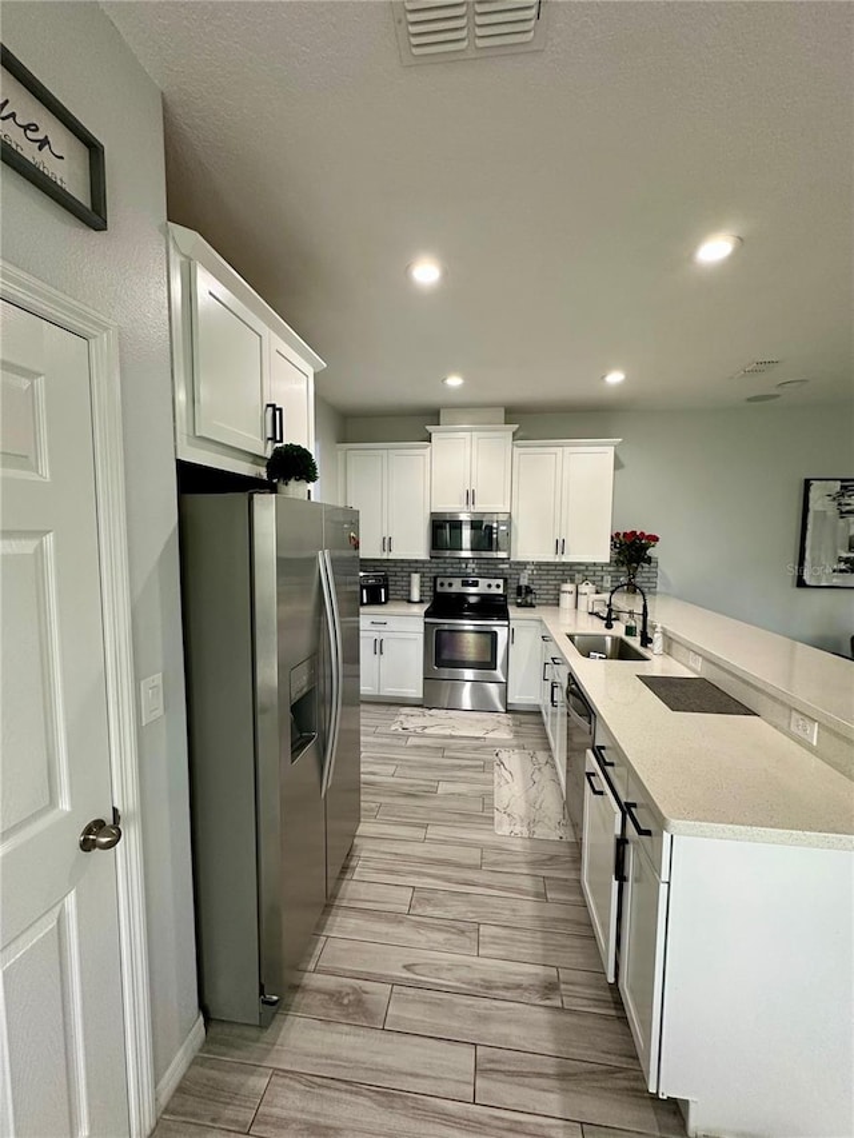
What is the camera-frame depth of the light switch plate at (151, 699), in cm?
121.7
